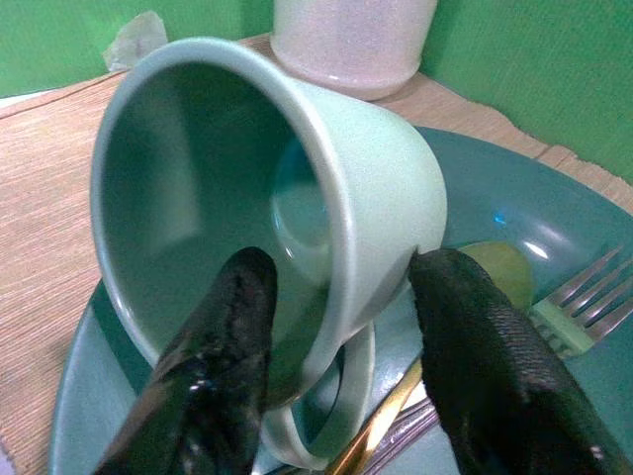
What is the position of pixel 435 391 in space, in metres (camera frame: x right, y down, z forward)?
(0.023, 0.030, 0.077)

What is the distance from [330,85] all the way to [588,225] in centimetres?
15.2

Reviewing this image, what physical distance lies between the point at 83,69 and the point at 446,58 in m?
0.228

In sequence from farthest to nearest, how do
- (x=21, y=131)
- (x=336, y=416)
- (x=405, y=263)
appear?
(x=21, y=131) → (x=336, y=416) → (x=405, y=263)

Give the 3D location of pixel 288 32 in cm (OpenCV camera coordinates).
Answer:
(-1.7, -11.7, 23.3)

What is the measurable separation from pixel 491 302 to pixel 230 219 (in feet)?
0.302

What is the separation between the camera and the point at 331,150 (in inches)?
2.80

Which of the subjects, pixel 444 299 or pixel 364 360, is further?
pixel 364 360

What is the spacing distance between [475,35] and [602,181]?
116 mm

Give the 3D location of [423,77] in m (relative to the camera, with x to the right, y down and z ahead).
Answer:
(0.075, -0.109, 0.281)

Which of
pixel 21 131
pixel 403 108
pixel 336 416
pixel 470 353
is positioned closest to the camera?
pixel 470 353

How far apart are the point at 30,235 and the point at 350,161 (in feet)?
0.530

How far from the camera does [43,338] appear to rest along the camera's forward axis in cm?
14.1

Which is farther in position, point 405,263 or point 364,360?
point 364,360

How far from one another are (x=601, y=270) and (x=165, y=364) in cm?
17.1

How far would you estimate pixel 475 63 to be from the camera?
257mm

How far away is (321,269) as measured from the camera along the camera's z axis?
0.139 meters

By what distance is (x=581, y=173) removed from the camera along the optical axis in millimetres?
232

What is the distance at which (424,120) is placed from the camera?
0.255 metres

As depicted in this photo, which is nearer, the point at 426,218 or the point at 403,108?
the point at 426,218

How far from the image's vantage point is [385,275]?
8.8 centimetres

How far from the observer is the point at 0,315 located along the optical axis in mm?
146

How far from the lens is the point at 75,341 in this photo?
122 millimetres
